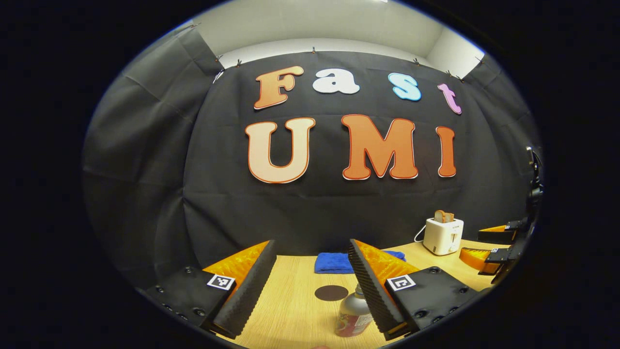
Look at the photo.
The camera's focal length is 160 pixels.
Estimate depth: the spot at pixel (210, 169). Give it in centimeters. 54.1
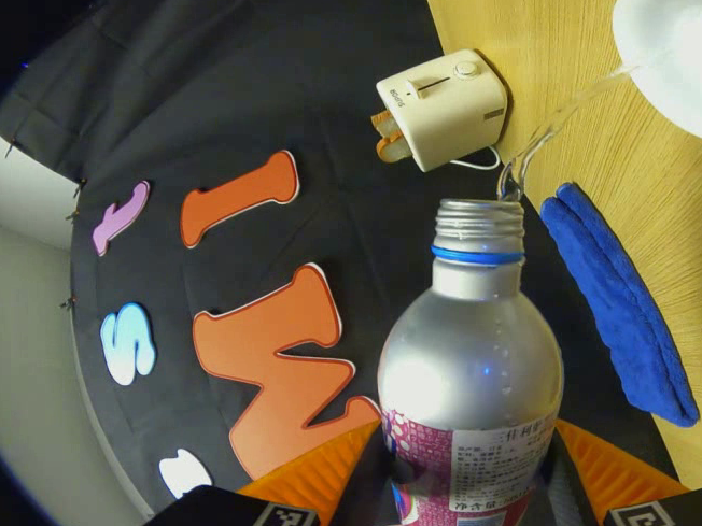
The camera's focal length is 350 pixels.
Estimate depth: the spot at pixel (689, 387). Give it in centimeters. 19.4
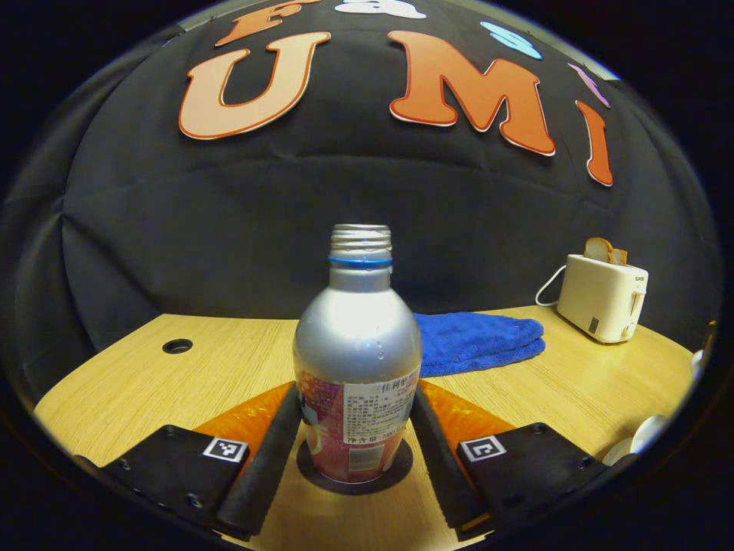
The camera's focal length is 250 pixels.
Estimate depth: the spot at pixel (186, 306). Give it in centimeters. 33.6
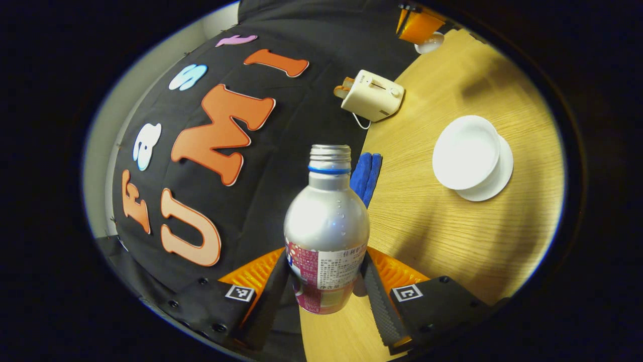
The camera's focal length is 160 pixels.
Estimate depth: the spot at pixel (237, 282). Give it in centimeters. 7.6
